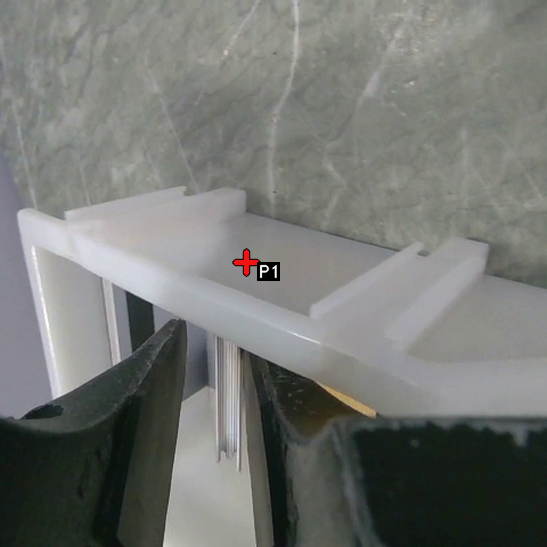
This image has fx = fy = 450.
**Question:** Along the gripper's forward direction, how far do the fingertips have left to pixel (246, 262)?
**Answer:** about 0.6 cm

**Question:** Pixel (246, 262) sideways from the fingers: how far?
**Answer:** 0.3 cm to the right

